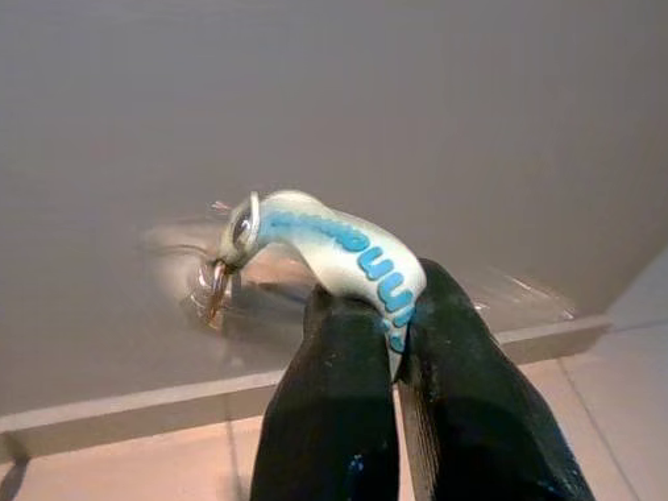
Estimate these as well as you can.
1. What's the 3D distance the point at (332, 21) to the point at (366, 336)? Reply in plain English.
The point at (332, 21) and the point at (366, 336) sit about 30.8 centimetres from each other.
2. Which is at less depth: the point at (120, 444) or the point at (231, 107)? Reply in plain English.
Looking at the point at (120, 444) and the point at (231, 107), what sits nearer the lens is the point at (231, 107).
3. Looking at this photo, what's the depth of the point at (298, 52)? Reply in plain English.
From the viewpoint of this photo, the point at (298, 52) is 35.0 centimetres away.
4. How far is the point at (54, 141) from where the picture was taken? Reply in plain English.
The camera is separated from the point at (54, 141) by 36.1 centimetres.
5. Could you figure out which of the point at (366, 336) and the point at (332, 21) is farther away? Reply in plain English.
Between the point at (366, 336) and the point at (332, 21), the greater distance from the camera belongs to the point at (332, 21).
